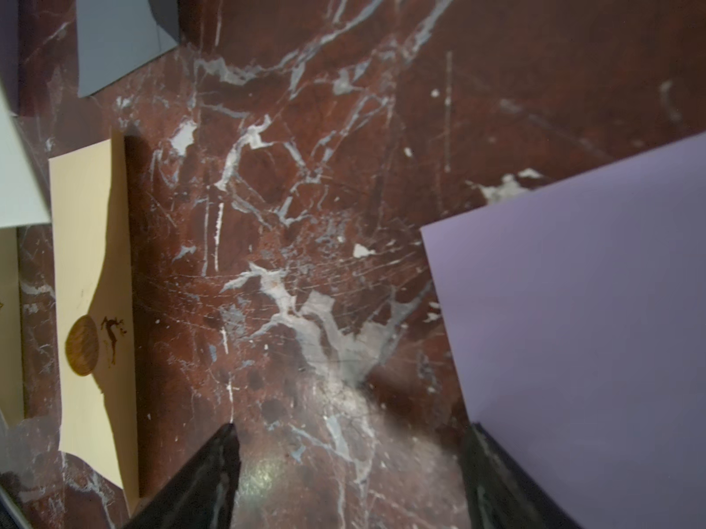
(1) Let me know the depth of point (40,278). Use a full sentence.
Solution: The camera is separated from point (40,278) by 25.3 centimetres.
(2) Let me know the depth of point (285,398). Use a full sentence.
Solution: The camera is separated from point (285,398) by 13.2 centimetres.
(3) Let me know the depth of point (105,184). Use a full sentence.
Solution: The camera is separated from point (105,184) by 19.6 centimetres.
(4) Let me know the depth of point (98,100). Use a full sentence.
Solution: The camera is separated from point (98,100) by 19.7 centimetres.
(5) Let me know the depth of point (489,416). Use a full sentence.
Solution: The camera is separated from point (489,416) by 9.3 centimetres.
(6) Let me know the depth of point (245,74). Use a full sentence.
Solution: The camera is separated from point (245,74) by 13.6 centimetres.
